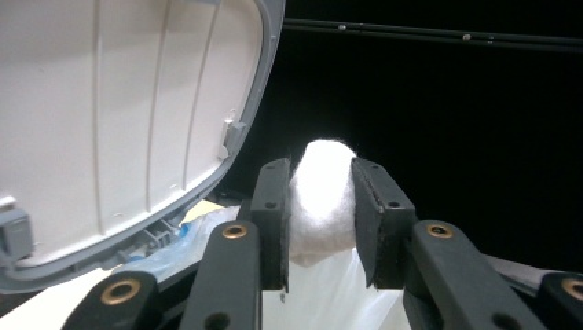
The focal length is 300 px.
Operator: Between the white cotton ball near (321, 202) and point (344, 41), which is nearer the lens? Answer in a sentence.
Robot: The nearer to the camera, of point (344, 41) and the white cotton ball near (321, 202), is the white cotton ball near (321, 202).
Operator: What's the distance from my viewpoint to point (362, 299)? In mm, please. Answer in a sentence.
Robot: Point (362, 299) lies at roughly 245 millimetres from the camera.
Operator: Is point (411, 84) more in the foreground than point (414, 289)?
Robot: No
Operator: Point (84, 87) is how far from the camera? In mm, please. Answer in a sentence.
Robot: Point (84, 87) lies at roughly 123 millimetres from the camera.
Operator: what depth is point (398, 72) at
In mm, please. Answer in a sentence.
Robot: The range from the camera to point (398, 72) is 1055 millimetres.
